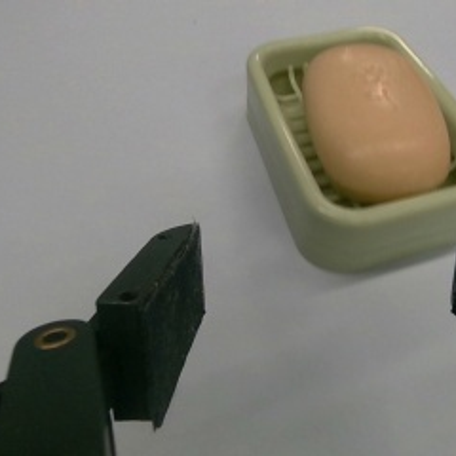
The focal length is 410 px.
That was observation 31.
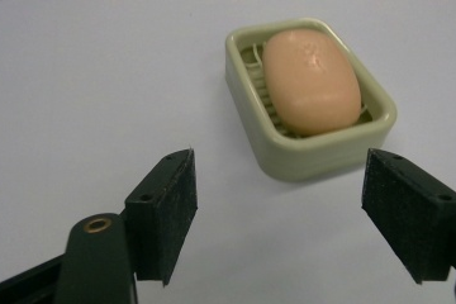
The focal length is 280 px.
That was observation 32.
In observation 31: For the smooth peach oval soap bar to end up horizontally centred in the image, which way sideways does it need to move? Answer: left
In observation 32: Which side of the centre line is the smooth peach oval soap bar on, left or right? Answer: right
